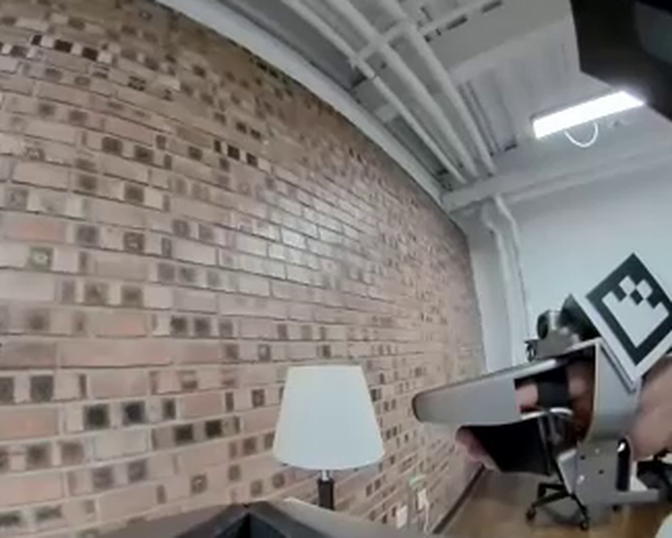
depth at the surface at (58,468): 307mm
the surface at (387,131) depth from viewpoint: 2067mm
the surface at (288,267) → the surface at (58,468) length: 775mm
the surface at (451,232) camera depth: 2790mm
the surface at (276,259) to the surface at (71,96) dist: 670mm
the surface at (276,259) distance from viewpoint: 903mm
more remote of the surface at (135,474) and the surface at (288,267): The surface at (288,267)
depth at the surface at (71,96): 522mm
